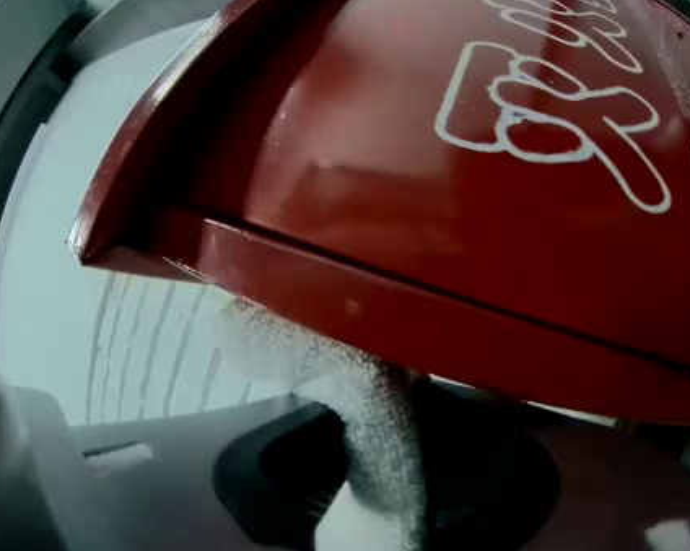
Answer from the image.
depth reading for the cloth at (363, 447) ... 79 mm
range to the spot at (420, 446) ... 78 mm
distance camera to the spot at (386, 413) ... 79 mm
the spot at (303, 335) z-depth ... 94 mm
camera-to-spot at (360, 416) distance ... 81 mm
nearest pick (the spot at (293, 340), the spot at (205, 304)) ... The spot at (293, 340)
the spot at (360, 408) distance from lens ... 81 mm
